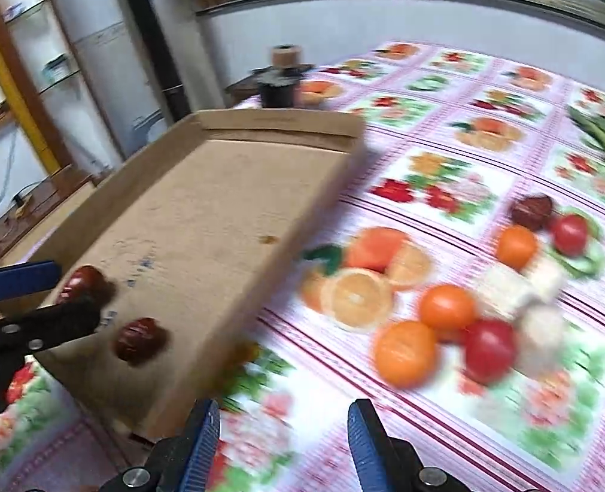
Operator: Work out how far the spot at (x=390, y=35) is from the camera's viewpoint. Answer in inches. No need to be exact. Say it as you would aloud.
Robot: Fifty-one inches.
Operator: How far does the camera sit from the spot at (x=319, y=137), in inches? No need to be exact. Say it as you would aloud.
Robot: Fourteen inches.
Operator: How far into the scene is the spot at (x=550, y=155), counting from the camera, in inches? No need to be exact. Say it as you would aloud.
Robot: Twelve inches.
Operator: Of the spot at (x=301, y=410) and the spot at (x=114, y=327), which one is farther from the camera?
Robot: The spot at (x=114, y=327).
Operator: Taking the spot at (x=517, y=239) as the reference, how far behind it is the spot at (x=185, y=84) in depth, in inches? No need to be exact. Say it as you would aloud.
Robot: Sixty-three inches.
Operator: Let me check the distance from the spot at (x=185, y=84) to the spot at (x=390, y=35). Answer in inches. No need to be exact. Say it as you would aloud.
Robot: Forty-three inches.
